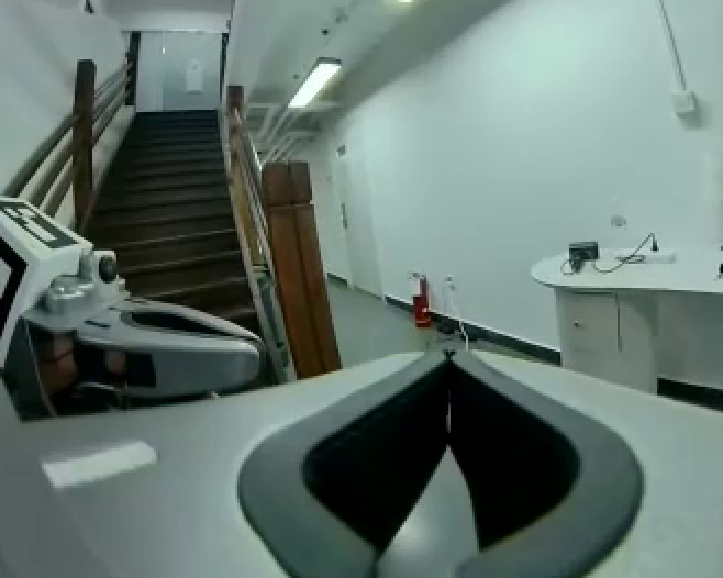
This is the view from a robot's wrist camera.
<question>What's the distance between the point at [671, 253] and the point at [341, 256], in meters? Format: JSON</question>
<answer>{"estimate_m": 4.30}</answer>
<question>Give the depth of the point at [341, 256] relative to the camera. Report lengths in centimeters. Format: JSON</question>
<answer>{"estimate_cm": 489}</answer>
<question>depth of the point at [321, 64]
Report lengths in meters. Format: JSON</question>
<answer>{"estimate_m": 2.28}</answer>
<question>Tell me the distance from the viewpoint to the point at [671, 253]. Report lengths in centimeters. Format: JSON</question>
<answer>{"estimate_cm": 82}</answer>
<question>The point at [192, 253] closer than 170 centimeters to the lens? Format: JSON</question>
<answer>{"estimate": false}</answer>
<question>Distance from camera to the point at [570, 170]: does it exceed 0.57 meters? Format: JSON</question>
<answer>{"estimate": true}</answer>
